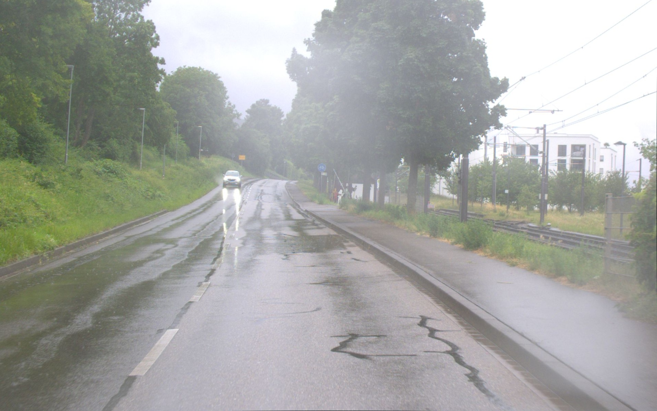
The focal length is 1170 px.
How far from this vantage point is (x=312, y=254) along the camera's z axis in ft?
85.3

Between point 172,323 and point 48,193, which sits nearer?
point 172,323

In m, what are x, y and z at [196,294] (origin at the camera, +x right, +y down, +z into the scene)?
(-1.78, 1.27, 16.12)

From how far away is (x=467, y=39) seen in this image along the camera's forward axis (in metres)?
42.6

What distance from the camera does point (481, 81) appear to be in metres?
42.3

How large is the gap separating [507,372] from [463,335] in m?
2.45

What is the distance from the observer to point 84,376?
9.34 meters

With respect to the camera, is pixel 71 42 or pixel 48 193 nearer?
pixel 48 193

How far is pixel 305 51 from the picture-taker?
214 feet

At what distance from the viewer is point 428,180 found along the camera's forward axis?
146 feet

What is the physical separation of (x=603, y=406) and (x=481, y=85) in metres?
35.4

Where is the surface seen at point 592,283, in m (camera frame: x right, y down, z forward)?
(3.64, 1.12, 16.01)

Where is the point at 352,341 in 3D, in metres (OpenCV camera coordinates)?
(0.26, 1.38, 11.62)

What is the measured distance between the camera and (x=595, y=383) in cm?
858

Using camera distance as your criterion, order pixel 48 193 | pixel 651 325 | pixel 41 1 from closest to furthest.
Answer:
pixel 651 325, pixel 48 193, pixel 41 1

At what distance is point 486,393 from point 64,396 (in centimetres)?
315

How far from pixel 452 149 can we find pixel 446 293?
27380 millimetres

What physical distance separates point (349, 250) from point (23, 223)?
7.47 meters

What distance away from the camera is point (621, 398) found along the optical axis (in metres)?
7.75

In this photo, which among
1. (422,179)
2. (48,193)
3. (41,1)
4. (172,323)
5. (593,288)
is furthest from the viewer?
(422,179)

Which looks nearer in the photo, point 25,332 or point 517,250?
point 25,332

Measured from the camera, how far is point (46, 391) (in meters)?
8.82

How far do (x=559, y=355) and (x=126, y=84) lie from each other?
63.3 m
